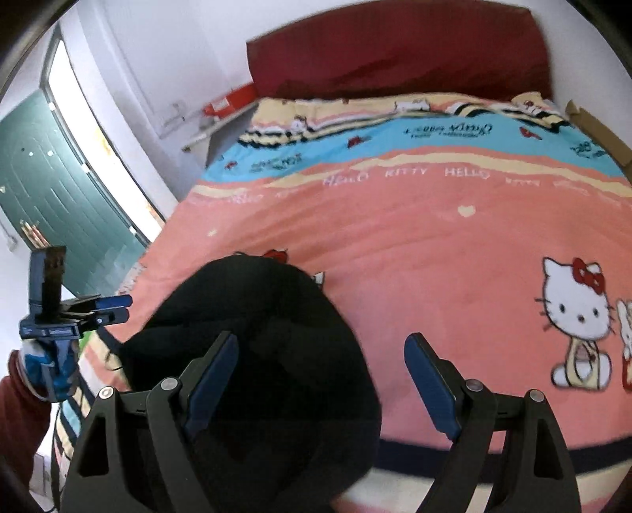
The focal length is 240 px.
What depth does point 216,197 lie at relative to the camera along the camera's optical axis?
2.189 ft

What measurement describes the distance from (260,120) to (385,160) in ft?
2.71

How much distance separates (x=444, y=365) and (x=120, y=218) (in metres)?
2.22

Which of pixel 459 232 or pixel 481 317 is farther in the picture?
pixel 459 232

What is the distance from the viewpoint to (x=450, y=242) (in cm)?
31.6

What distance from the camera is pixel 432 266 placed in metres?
0.30

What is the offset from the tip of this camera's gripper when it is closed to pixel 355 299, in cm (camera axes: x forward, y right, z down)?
(18.4, 4.4, 0.3)

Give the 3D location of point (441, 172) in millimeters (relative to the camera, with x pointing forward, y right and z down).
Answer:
(426, 246, -198)

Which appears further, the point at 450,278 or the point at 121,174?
the point at 121,174

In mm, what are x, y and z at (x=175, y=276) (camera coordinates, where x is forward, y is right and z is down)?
(466, -318, 16)

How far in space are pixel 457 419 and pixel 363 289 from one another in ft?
0.87

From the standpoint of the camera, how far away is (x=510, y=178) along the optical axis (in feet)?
1.17

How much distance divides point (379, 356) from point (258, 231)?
33.2 cm

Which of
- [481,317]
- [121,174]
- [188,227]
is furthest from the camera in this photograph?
[121,174]

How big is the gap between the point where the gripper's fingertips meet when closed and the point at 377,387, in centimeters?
15.0

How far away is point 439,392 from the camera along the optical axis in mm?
71

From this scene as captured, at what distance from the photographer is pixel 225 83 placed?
1.10m

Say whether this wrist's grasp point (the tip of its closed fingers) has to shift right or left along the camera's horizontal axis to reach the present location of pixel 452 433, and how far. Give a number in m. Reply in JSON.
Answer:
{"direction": "right", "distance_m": 0.039}

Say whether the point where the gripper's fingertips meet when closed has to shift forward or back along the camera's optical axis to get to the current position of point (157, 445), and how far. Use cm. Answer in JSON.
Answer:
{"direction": "back", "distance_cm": 8.9}

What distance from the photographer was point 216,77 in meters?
1.03

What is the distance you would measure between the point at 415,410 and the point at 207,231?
56.2cm

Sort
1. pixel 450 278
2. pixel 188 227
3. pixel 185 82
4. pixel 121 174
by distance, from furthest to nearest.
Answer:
pixel 121 174 → pixel 185 82 → pixel 188 227 → pixel 450 278

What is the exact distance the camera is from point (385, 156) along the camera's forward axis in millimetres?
524

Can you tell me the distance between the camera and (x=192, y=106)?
0.95 metres

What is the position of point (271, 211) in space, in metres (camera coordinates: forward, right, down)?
(0.507, -0.106, -0.124)

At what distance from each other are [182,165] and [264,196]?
2.649ft

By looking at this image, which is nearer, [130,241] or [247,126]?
[247,126]
